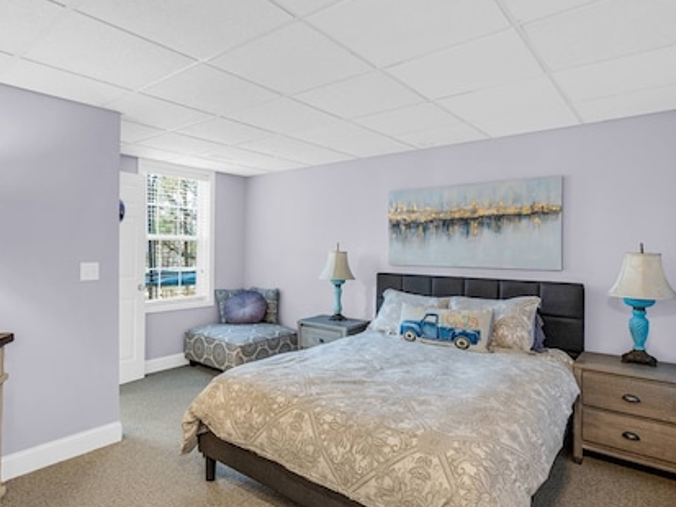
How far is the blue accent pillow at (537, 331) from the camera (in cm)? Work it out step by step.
Edges: (539, 313), (535, 352)
True size ≈ 28.7 cm
Size in the image = √((539 − 535)² + (352 − 313)²) = 39 px
Focal length ≈ 440 px
Distance from the camera = focal length × true size / size in the image = 440 × 28.7 / 39 = 323.8 cm
